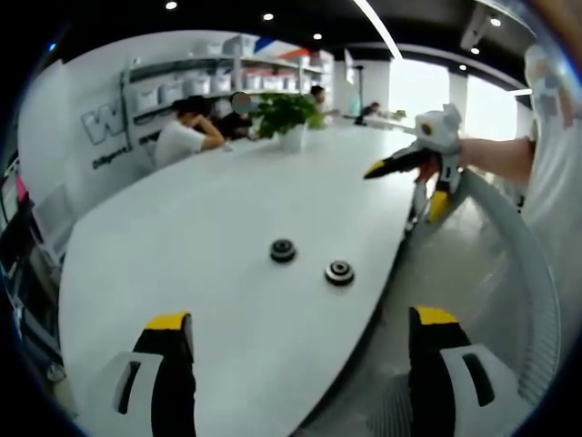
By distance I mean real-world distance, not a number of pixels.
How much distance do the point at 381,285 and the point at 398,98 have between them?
538.8cm

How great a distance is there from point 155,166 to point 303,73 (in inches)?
134.96

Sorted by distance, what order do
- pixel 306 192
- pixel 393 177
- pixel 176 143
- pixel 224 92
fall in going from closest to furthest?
pixel 306 192, pixel 393 177, pixel 176 143, pixel 224 92

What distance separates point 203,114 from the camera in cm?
102.7

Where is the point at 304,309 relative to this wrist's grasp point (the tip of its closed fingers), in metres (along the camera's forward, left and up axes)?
(0.123, -0.006, -0.054)

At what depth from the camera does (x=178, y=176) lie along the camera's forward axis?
731mm

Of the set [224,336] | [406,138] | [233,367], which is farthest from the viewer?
[406,138]

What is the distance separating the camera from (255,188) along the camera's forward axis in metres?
0.55

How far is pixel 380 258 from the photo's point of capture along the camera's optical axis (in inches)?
11.97

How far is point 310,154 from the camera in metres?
0.82

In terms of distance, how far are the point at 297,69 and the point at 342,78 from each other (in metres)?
1.85

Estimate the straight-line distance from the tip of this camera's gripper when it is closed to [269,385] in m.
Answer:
0.13

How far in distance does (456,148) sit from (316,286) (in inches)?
12.02

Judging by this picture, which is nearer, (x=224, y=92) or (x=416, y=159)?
(x=416, y=159)

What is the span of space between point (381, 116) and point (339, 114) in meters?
2.69

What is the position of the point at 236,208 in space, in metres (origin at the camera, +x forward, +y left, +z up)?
(0.462, 0.148, 0.040)

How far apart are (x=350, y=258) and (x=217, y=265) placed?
224 millimetres

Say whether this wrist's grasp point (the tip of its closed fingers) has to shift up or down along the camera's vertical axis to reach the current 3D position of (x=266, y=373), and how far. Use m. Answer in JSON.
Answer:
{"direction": "down", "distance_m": 0.109}

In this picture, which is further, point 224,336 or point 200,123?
point 200,123

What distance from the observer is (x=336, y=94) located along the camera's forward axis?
13.752ft

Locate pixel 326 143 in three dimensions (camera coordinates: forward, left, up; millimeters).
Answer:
(1000, -167, 447)

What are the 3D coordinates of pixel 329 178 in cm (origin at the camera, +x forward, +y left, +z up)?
(58.2, -10.2, 14.0)

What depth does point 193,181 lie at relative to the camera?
0.65 metres

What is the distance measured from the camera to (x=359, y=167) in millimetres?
661

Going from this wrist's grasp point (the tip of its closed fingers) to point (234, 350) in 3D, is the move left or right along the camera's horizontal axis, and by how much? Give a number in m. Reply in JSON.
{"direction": "left", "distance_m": 0.079}

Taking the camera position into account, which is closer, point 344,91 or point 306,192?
point 306,192

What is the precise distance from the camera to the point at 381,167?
0.30 metres
